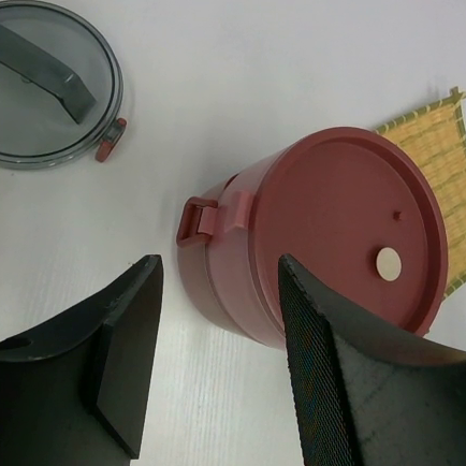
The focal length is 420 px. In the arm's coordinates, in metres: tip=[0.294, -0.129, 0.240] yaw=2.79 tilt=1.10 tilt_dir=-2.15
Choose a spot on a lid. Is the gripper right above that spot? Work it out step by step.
Lid: pixel (346, 205)
Going straight down, the gripper lands at: (114, 279)
Gap right in the image ≈ 0.115 m
Gap up in the image ≈ 0.042 m
Image right, in the arm's axes = (cos(yaw), sin(yaw)) = (cos(2.79), sin(2.79)) = (-0.939, 0.344)
Image up, in the arm's axes = (-sin(yaw), cos(yaw)) = (-0.344, -0.939)
Move = gap right * image right + gap up * image up = 0.115 * (-0.939, 0.344) + 0.042 * (-0.344, -0.939) = (-0.122, 0.000) m
Goal = tip + move = (0.294, -0.129) + (-0.122, 0.000) = (0.172, -0.129) m
Length of the move = sqrt((-0.122)^2 + 0.000^2) = 0.122 m
Lined up (within 0.02 m)? 0.122 >= 0.02, so no
